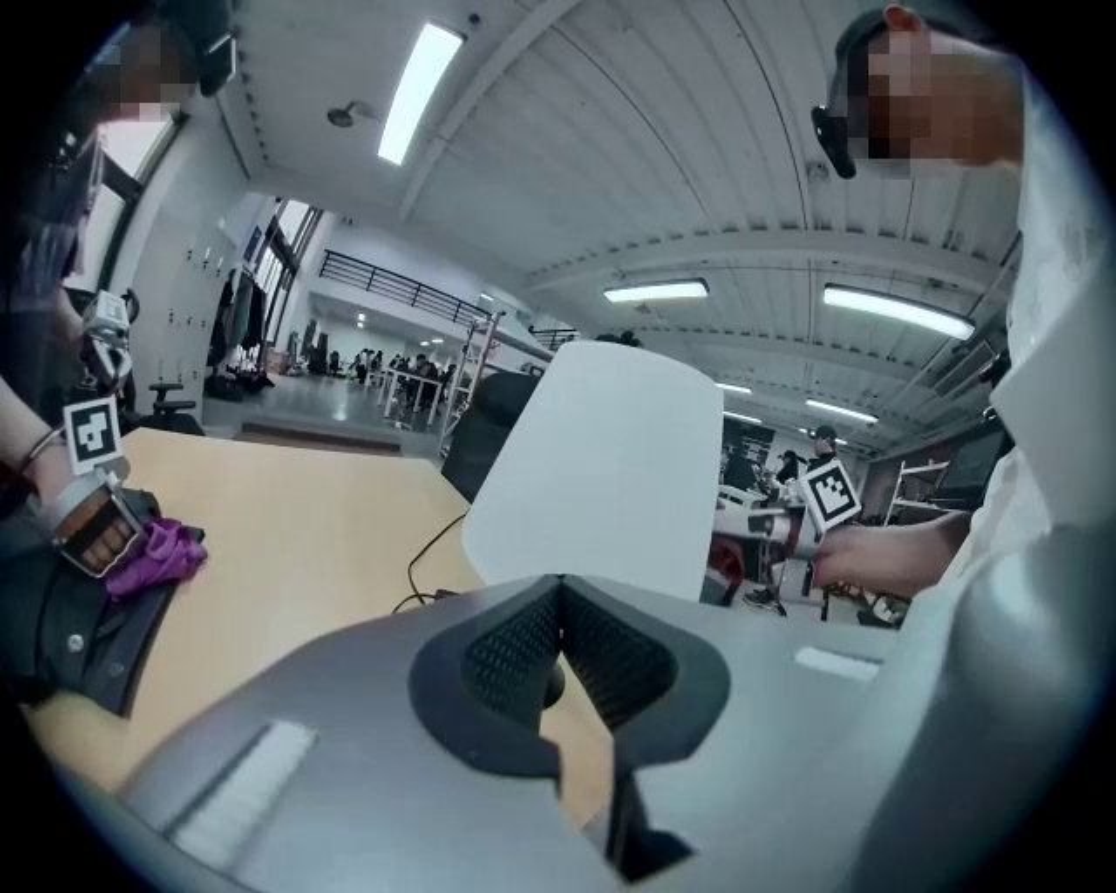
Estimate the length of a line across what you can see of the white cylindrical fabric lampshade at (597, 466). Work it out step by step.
Real size: about 15.9 cm
Opposite edges: (498, 459), (717, 476)
Size in the image = sqrt((717 - 498)^2 + (476 - 459)^2) = 220 px
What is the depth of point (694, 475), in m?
0.162
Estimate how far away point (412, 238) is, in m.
2.450
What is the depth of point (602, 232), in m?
2.166
